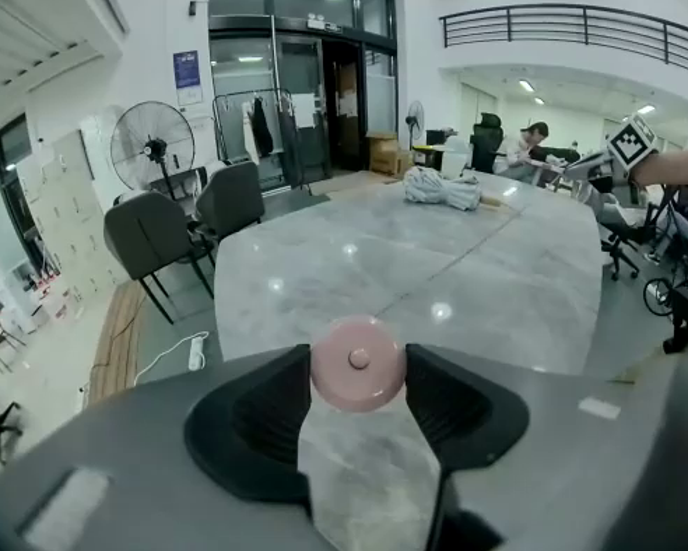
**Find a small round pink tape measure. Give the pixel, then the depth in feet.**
(357,367), 0.3 ft

